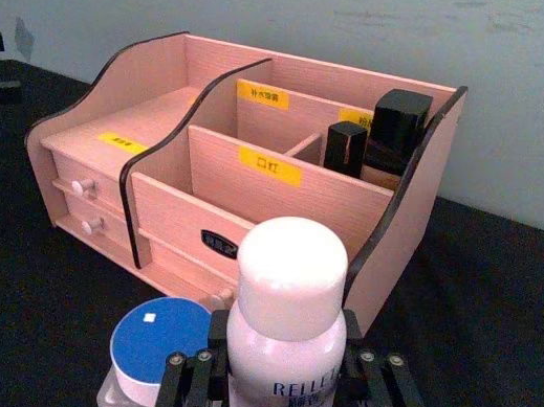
Query: is the dark cosmetic bottles at column 392, row 133 closer than 20 cm to the camera
True or false?
Result: False.
Query: is the spot at column 455, row 250 closer than 20 cm to the camera
True or false?
Result: False.
Query: is the spot at column 132, row 57 closer than 20 cm to the camera
True or false?
Result: False.
Query: is the spot at column 45, row 386 closer than 51 cm to the camera
True or false?
Result: True.
